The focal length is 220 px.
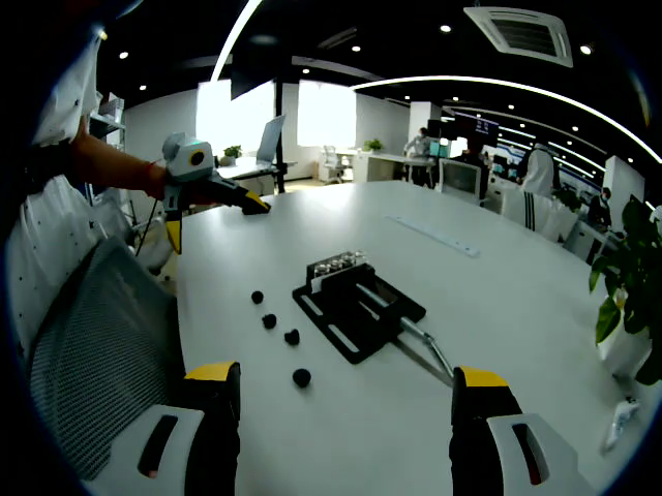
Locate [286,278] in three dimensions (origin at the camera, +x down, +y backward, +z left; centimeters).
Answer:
(2.2, -36.1, 9.3)

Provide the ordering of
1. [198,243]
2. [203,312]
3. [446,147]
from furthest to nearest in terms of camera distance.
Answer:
[446,147] → [198,243] → [203,312]

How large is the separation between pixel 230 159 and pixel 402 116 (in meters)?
5.33

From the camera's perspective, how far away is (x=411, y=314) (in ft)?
0.94

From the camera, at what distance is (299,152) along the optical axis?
4.36 m

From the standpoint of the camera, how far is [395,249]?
0.47m

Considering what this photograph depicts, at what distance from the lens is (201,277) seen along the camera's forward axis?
348 mm

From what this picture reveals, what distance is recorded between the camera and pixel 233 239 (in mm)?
485

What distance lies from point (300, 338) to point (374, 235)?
0.34 metres

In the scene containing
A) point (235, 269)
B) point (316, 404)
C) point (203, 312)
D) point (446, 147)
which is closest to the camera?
point (316, 404)

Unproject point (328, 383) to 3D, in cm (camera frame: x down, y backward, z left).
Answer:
(12.4, -20.5, 1.4)

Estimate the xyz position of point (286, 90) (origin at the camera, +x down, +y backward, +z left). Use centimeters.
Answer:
(-369.0, -344.0, 117.4)

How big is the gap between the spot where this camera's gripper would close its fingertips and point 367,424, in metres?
0.10

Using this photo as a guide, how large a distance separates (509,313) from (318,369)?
1.058 feet

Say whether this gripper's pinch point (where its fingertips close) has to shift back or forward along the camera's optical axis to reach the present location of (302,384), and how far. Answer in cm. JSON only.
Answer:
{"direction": "forward", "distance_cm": 6.8}

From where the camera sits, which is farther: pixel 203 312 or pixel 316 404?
pixel 203 312

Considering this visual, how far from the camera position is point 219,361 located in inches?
8.36

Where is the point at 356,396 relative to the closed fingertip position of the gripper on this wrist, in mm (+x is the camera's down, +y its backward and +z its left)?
(71, -68, -11)

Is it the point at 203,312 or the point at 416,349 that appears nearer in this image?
the point at 416,349

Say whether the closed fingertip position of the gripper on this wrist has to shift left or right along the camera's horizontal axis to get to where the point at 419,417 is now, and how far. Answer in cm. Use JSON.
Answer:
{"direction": "right", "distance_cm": 7.3}

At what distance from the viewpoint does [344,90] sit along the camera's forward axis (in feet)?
13.45

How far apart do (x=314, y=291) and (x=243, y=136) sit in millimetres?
4418

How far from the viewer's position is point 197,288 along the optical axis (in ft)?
1.05

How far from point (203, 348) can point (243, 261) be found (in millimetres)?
209

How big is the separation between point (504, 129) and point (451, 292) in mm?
6678

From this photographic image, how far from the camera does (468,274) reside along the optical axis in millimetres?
391

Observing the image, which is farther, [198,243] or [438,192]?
[438,192]
